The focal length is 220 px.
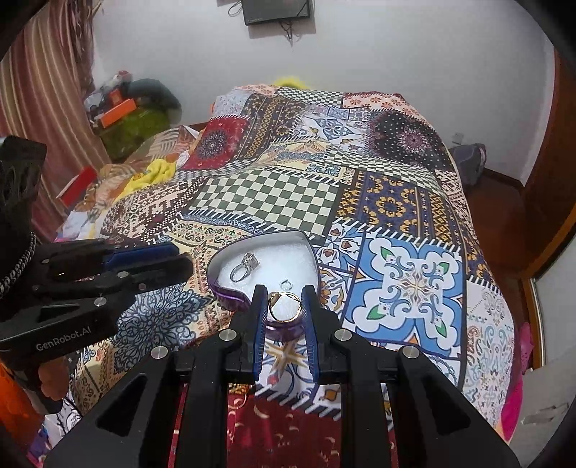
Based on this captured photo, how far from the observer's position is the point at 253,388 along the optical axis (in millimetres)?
141

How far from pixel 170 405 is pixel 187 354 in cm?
2.2

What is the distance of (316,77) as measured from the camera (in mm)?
1140

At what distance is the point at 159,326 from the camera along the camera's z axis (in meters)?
0.19

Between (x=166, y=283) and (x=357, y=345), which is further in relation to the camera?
(x=166, y=283)

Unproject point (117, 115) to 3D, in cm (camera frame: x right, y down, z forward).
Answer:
(-114.5, -85.9, 106.7)

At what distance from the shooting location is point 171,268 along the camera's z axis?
128 mm

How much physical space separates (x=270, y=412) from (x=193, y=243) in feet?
0.72

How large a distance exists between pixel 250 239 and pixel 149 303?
14.1cm

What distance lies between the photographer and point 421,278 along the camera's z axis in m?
0.20

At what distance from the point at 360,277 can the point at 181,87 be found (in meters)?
1.84

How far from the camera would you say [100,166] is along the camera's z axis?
1.35 metres

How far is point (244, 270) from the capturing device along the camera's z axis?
0.645ft

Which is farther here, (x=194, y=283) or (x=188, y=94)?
(x=188, y=94)

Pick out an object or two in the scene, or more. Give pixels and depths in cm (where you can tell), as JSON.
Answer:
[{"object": "gold ring", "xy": [284, 306]}, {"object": "heart tin", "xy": [306, 240], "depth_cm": 21.0}]

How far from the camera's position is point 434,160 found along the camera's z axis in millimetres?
463

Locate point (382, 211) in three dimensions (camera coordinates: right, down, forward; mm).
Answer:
(135, -35, 271)

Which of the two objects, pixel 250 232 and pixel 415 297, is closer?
pixel 415 297
